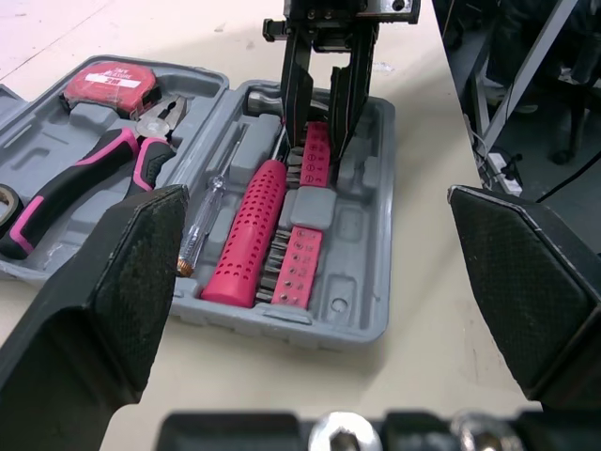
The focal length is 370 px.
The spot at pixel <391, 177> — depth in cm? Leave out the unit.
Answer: 22.4
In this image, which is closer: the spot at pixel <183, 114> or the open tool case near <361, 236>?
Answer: open tool case near <361, 236>
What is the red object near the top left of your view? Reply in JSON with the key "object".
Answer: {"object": "tape measure"}
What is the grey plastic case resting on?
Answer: The grey plastic case is resting on a pale tabletop.
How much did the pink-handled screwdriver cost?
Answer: I can't tell what the screwdriver cost from what I see.
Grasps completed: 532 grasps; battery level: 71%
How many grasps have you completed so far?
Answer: I have completed 532 grasps so far.
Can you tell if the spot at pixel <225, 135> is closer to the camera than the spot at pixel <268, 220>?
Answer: Nope.
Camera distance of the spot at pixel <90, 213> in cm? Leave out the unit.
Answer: 20.3
